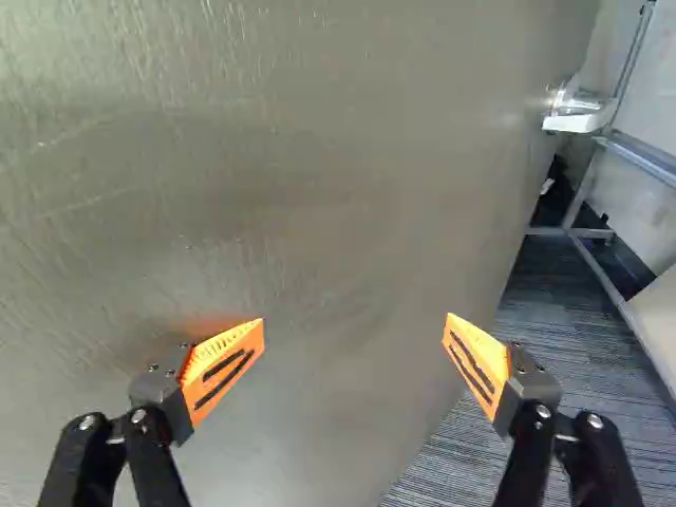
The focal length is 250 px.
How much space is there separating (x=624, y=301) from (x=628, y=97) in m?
0.943

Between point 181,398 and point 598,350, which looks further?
point 598,350

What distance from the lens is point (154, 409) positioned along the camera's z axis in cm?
10.0

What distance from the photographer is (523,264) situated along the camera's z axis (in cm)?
150.5

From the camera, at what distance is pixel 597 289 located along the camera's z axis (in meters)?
1.304

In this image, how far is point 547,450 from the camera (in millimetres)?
89

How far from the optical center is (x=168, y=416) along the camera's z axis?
4.05 inches

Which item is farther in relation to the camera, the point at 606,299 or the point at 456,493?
the point at 606,299

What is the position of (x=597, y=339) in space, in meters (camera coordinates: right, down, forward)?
(1.103, 0.330, 1.090)

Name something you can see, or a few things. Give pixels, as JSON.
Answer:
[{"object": "handle", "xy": [576, 111]}]

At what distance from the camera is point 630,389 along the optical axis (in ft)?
3.020

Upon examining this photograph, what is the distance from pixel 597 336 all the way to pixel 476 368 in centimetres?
144.5

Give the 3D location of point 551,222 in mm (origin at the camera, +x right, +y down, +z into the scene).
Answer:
(1507, -314, 1842)

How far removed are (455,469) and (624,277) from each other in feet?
4.667

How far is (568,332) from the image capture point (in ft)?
3.724

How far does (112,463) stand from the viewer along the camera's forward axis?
9.5 cm

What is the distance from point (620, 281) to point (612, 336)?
1.451 feet

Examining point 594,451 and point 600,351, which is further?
point 600,351
